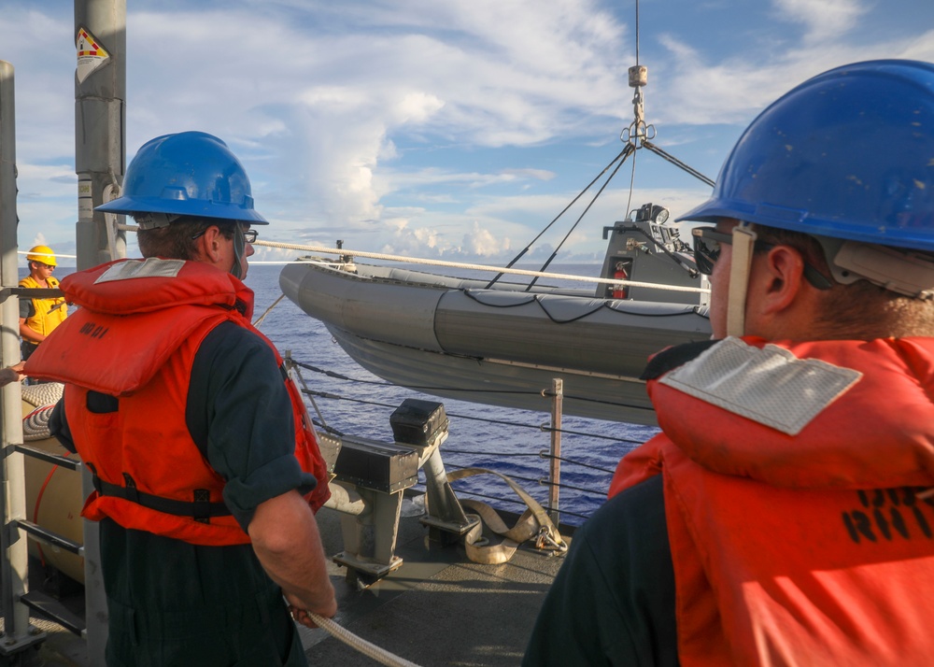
> Identify whichever of the blue hard hat at pixel 187,180 and the black metal box at pixel 376,464 lies farther from the camera. Return JSON.
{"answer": "black metal box"}
> From the blue hard hat at pixel 187,180, how far is the black metal box at pixel 376,464? Measure in feet. Roughly is fine. Return JSON.
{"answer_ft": 3}
